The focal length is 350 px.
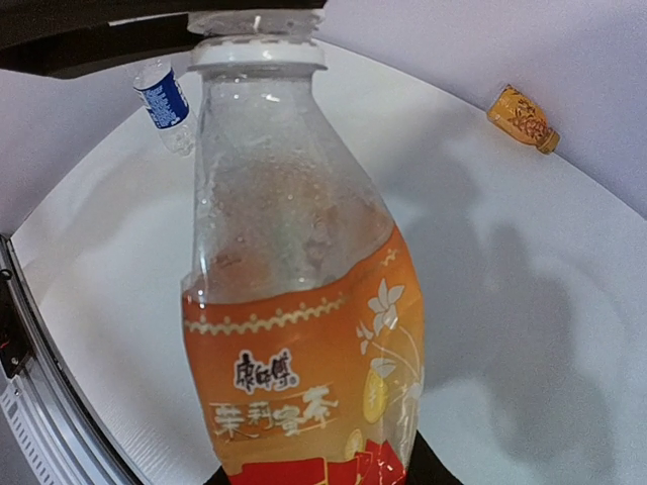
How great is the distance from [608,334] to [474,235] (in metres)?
0.227

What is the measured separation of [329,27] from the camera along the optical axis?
1.934 feet

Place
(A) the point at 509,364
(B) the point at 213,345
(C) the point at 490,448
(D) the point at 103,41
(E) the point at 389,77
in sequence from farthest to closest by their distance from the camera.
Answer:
(E) the point at 389,77 > (A) the point at 509,364 > (C) the point at 490,448 > (D) the point at 103,41 > (B) the point at 213,345

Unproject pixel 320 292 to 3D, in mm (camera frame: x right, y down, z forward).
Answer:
(-1, 8, 57)

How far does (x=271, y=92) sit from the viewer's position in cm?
6.4

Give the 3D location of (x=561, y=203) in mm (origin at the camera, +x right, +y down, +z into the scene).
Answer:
(338, -54, 411)

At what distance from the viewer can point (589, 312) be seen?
1.109 feet

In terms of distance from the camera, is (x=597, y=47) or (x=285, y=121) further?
(x=597, y=47)

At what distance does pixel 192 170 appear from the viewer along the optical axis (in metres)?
0.477

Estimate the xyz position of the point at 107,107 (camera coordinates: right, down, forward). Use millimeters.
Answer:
(-435, -267, 560)

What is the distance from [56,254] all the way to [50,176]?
215mm

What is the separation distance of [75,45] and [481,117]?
0.551m

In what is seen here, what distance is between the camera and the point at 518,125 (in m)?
0.431

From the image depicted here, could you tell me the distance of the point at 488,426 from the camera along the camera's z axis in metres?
0.297

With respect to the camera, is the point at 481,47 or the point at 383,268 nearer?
the point at 383,268

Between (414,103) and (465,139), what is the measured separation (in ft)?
0.341

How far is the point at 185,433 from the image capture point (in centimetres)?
31.2

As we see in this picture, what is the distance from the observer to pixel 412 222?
0.412 meters

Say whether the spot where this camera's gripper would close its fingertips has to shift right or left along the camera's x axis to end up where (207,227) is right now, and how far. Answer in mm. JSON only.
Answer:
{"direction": "left", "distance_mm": 22}

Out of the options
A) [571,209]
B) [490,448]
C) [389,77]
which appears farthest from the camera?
[389,77]

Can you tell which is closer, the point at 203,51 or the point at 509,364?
the point at 203,51

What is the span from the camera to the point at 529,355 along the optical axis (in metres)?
0.326

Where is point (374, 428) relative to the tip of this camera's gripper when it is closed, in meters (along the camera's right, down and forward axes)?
(0.008, -0.017, -0.035)

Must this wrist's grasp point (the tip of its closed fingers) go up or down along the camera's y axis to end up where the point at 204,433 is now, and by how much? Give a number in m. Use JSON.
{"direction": "down", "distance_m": 0.152}

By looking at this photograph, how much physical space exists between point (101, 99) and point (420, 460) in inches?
28.93

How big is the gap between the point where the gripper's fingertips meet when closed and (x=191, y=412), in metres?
0.303

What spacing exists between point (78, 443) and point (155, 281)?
0.792ft
